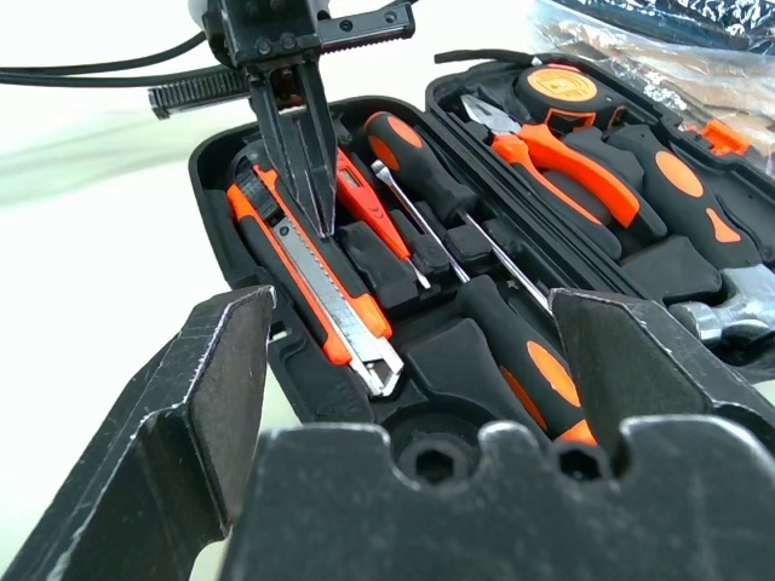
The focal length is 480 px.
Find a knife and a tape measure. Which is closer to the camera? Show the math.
Knife: at (327, 291), depth ~ 20.8 cm
Tape measure: at (563, 87), depth ~ 31.7 cm
Comparison: 20.8 < 31.7
Closer: knife
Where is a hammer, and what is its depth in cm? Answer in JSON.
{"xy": [727, 315], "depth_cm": 22.0}
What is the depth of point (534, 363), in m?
0.19
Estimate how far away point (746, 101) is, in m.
0.34
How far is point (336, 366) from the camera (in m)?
0.19
